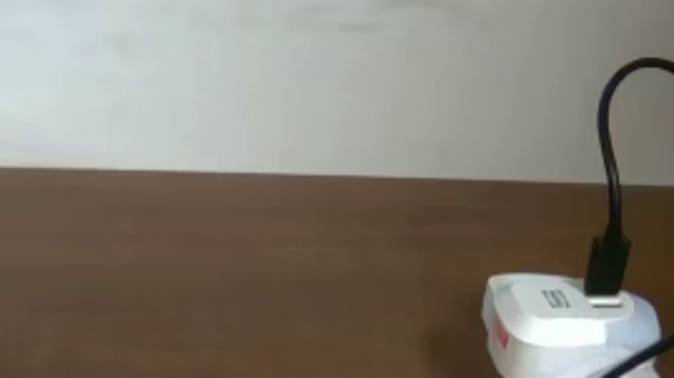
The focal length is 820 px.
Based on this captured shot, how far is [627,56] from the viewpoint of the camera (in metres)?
0.63

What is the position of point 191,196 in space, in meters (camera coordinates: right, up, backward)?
(-0.106, -0.006, -0.586)

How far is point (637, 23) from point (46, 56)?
0.42m

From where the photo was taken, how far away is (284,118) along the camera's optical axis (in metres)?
0.62

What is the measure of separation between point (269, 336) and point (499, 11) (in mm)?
306

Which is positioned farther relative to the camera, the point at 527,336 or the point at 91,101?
the point at 91,101

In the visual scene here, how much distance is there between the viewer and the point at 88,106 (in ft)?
1.96

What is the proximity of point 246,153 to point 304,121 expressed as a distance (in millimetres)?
51

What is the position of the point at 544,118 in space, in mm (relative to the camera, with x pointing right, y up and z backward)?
(154, 51, -640)

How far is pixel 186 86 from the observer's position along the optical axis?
0.60 metres

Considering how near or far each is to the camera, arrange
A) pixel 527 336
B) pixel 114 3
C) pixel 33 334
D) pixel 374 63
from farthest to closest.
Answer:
pixel 374 63 > pixel 114 3 > pixel 33 334 > pixel 527 336

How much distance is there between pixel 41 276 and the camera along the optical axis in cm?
46.5

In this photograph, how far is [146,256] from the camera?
49.8cm

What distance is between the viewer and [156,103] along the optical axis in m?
0.60

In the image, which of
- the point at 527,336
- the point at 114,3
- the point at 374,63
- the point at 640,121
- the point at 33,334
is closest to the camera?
the point at 527,336

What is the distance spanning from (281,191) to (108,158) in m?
0.14

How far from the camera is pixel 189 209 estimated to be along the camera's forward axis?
1.863 feet

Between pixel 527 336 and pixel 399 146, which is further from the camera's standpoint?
pixel 399 146

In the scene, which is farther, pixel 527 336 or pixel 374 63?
pixel 374 63

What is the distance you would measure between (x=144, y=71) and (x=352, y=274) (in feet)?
0.74

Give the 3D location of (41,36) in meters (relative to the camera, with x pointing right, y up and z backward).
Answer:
(-0.212, 0.109, -0.575)

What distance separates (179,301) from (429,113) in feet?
0.87

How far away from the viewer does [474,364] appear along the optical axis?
0.42m
